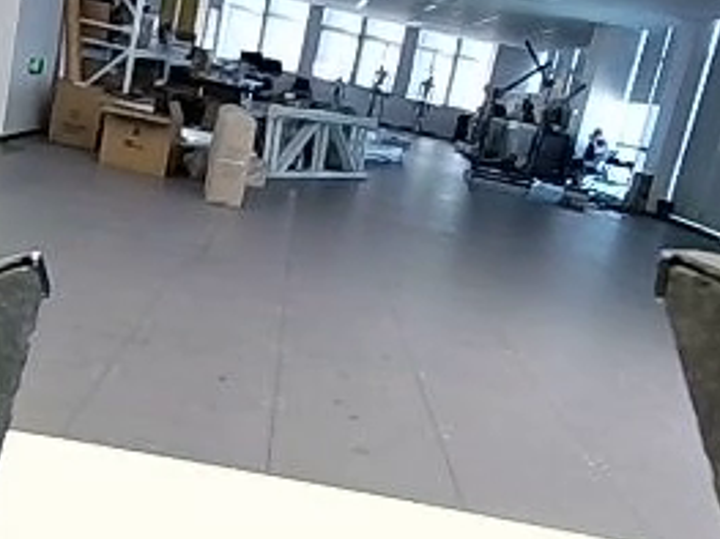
camera to the spot at pixel column 444, row 521 distance pls
Answer in millimeters. It's roughly 440 mm from the lens.
What's the z-distance of the spot at pixel column 666, row 288 from the camera in millimeters? It's about 97 mm away.
Give me the range from the camera to the spot at pixel column 119, row 480. Answer in millimeters. About 411 mm from the camera.
What is the depth value of the spot at pixel column 39, row 499 in millimeters? Roughly 384 mm.
the camera and the spot at pixel column 47, row 480 more than 300 mm apart? Yes.
Say how far the spot at pixel column 666, row 288 is from the spot at pixel column 444, row 521. Answer in millimeters. roughly 366 mm
